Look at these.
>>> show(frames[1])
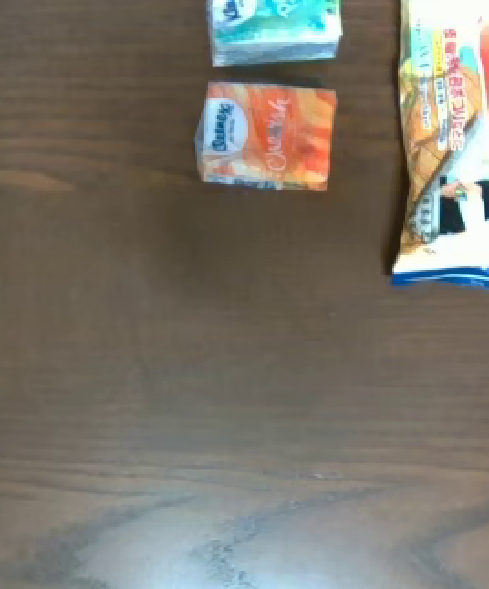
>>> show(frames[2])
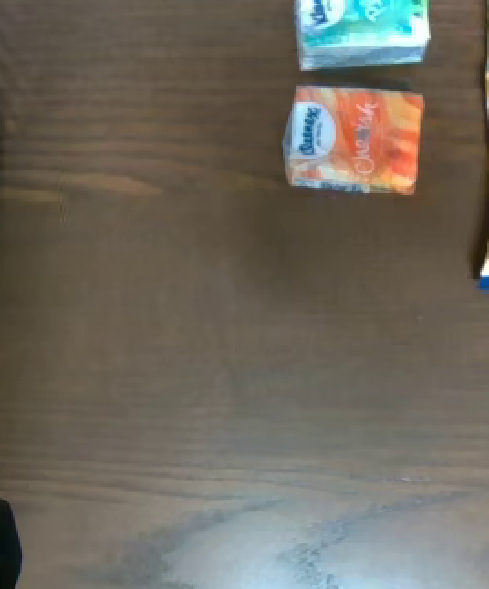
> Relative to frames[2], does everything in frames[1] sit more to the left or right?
left
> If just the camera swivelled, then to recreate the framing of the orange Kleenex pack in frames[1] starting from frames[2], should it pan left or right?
right
